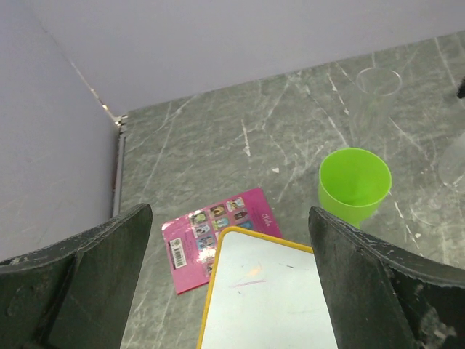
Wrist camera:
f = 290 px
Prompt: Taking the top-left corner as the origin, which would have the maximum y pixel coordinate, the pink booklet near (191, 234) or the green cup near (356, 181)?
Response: the pink booklet

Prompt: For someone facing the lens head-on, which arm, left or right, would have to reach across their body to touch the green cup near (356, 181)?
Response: right

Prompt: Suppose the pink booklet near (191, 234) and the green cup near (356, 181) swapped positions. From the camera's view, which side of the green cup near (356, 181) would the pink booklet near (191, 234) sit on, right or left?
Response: right

